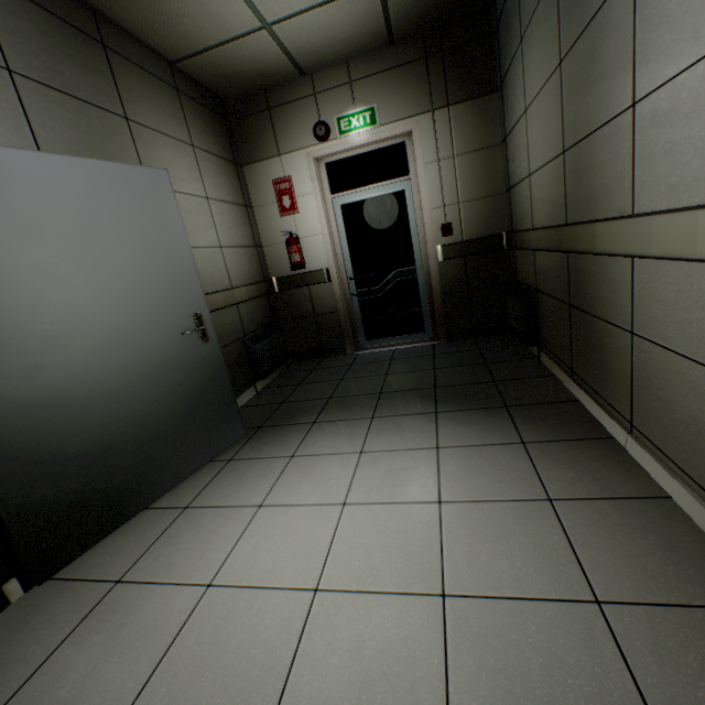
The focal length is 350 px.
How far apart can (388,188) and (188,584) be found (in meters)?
4.22

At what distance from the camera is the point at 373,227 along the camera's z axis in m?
4.46

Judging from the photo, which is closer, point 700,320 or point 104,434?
point 700,320

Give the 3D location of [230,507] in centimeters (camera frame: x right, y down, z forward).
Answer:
(-71, 90, 205)

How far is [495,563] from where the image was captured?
138 cm

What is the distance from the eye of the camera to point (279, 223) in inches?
178

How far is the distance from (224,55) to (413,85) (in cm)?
193

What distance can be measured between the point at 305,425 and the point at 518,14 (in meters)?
3.63

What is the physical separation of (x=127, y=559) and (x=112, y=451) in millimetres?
576

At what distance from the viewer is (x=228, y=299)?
3645 mm

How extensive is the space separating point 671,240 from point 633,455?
110cm

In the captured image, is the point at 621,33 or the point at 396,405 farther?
the point at 396,405

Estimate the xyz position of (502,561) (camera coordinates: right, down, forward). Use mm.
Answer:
(590, 819, 1383)

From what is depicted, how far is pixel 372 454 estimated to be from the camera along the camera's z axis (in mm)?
2303

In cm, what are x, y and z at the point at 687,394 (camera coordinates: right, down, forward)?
(129, 16, 136)

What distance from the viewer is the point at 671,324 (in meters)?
1.40

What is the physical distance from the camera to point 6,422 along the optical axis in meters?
1.62

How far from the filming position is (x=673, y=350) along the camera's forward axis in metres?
1.41

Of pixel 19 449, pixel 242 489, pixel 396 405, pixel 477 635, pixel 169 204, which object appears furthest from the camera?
pixel 396 405

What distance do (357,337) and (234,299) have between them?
5.86ft

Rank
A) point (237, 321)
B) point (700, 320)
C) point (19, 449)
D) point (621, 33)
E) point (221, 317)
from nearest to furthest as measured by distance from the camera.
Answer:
point (700, 320), point (621, 33), point (19, 449), point (221, 317), point (237, 321)

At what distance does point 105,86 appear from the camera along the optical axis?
8.41ft
